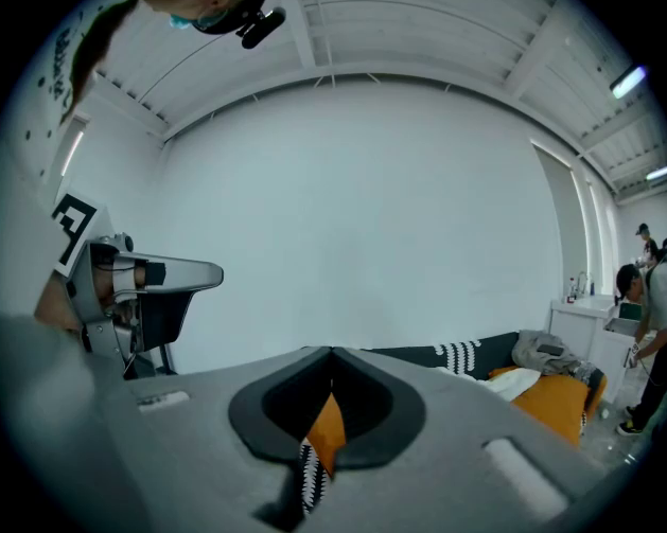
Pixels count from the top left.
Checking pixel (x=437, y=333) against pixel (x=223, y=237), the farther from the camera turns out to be pixel (x=223, y=237).
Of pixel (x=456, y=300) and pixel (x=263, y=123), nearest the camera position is pixel (x=456, y=300).
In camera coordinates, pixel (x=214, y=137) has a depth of 104.7 centimetres.
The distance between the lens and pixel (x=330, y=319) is 82.6 centimetres.
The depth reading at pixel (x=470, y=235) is 75.3 centimetres.
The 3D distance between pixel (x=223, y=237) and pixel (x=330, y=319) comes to 87.2 centimetres.
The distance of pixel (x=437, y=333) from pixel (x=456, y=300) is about 21.0 centimetres.
